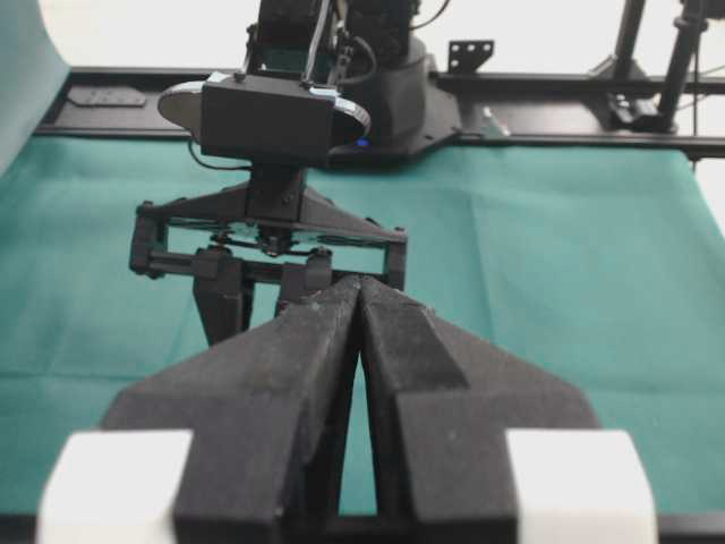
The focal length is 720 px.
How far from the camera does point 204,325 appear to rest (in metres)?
0.36

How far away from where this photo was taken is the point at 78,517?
0.05 metres

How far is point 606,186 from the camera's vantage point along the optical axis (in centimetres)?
68.1

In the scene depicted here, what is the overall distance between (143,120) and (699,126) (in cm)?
60.8

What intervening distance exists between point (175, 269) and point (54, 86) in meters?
0.53

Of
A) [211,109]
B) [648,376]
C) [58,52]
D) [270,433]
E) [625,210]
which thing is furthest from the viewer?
[58,52]

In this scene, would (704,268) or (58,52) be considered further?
(58,52)

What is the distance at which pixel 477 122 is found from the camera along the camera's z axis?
0.78m

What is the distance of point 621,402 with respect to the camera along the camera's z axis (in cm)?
47.5

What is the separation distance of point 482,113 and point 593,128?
12.0 cm

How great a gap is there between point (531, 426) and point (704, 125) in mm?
856

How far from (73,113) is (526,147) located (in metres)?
0.48

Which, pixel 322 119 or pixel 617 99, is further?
pixel 617 99

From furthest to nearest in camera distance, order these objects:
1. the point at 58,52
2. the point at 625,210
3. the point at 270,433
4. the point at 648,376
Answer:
the point at 58,52, the point at 625,210, the point at 648,376, the point at 270,433

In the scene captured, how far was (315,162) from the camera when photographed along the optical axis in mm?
311

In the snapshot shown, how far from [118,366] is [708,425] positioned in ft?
1.28

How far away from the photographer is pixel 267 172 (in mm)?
337

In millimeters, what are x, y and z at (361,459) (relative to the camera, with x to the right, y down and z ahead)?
(7, 115, 430)

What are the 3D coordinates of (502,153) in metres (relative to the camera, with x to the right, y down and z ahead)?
(0.154, -0.115, 0.726)

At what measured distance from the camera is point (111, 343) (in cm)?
50.6

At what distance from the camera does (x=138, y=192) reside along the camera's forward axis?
2.172 feet

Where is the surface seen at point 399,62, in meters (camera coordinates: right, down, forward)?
(0.048, -0.198, 0.697)
